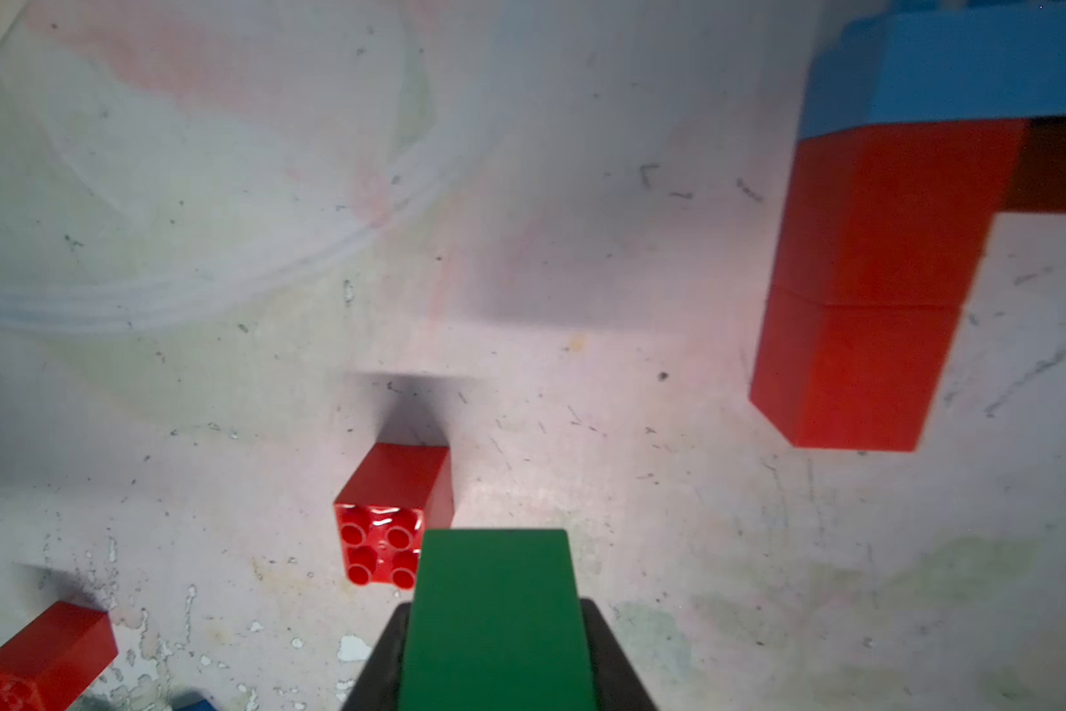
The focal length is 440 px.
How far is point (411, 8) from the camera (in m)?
0.132
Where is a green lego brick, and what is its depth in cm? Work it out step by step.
Pixel: (494, 656)
Endpoints: (407, 636), (585, 636)
Span in pixels = 585 − 407 = 178 px
Physical span ≈ 3.0 cm
Distance = focal length × physical span / span in pixels = 440 × 3.0 / 178 = 7.4 cm
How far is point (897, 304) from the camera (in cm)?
11.3
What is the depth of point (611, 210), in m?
0.142
